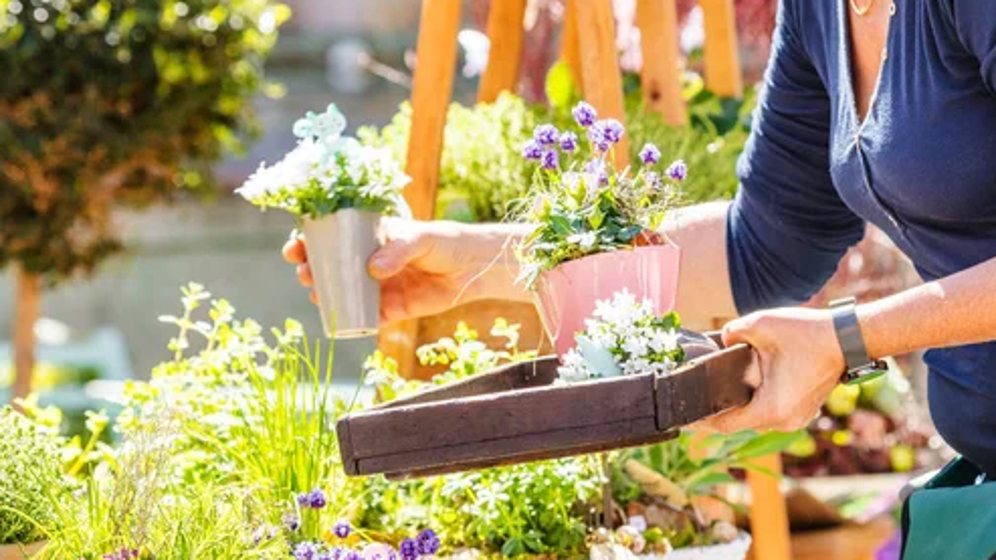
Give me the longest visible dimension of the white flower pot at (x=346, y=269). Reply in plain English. Roughly 0.10 meters at its longest.
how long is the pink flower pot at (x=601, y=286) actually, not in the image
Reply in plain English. I'd say 0.11 meters.
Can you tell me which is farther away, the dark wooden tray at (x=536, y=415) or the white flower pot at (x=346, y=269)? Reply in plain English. The white flower pot is the farther one.
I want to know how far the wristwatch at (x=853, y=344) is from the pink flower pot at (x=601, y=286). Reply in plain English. Around 0.19 meters, point to point.
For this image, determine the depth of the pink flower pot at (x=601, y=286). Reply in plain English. The depth is 1.82 meters.
